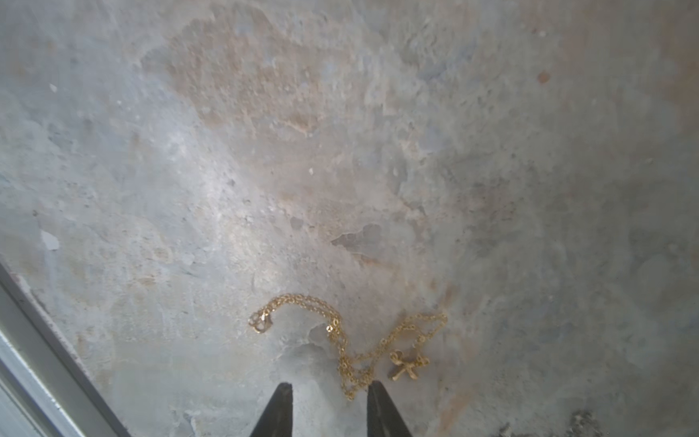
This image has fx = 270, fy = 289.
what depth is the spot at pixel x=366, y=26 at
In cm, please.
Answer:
9.8
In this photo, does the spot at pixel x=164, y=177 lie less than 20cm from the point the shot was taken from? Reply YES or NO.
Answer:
YES
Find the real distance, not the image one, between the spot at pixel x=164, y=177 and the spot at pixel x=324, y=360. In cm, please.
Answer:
9.4
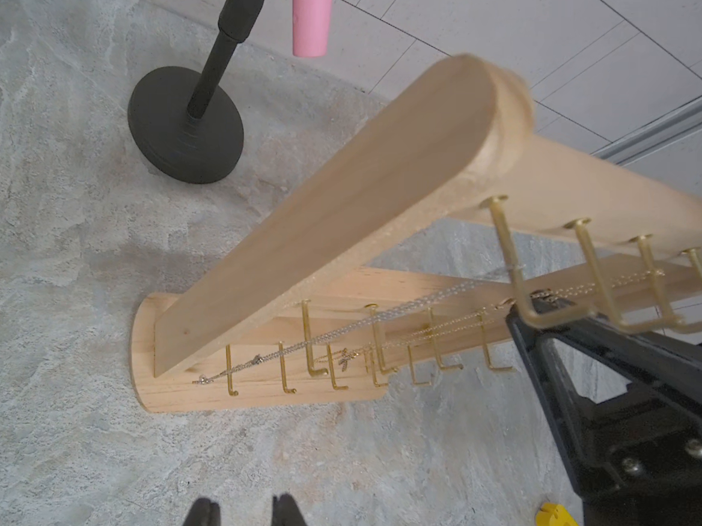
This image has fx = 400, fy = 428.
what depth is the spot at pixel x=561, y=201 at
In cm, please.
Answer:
12.5
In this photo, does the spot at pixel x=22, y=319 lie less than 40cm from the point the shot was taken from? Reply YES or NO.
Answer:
YES
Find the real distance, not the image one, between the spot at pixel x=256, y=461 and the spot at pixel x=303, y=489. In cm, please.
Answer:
4.8
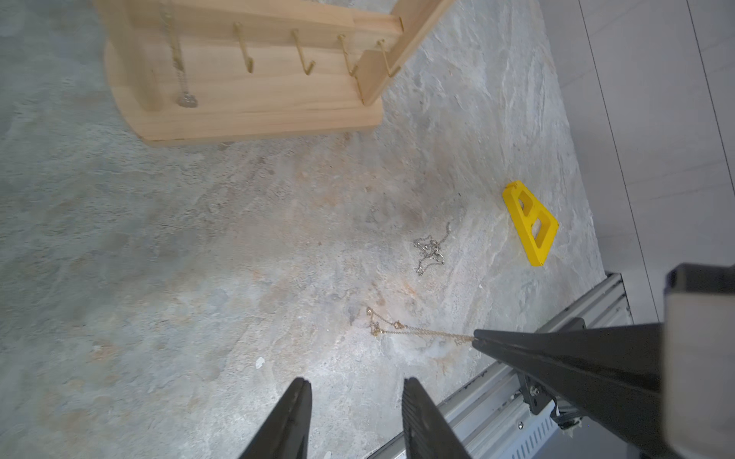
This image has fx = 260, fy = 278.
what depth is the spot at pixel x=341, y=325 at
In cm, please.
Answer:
26.4
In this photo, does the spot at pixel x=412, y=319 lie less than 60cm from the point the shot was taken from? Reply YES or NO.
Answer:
YES
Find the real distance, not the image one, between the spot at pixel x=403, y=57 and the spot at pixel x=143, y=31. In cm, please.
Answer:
19.2
